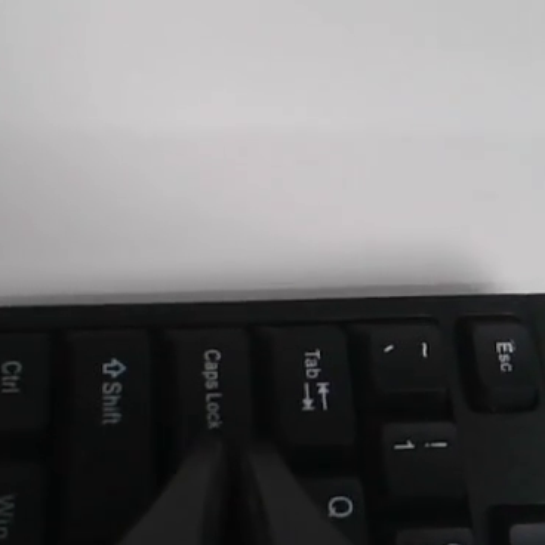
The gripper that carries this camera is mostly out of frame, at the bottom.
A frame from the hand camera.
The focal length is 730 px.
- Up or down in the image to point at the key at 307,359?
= up
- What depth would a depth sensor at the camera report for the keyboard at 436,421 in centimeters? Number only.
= 13.8
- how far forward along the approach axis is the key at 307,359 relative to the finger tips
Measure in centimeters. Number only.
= 2.8
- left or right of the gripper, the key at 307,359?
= right
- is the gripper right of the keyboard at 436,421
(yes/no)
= No.
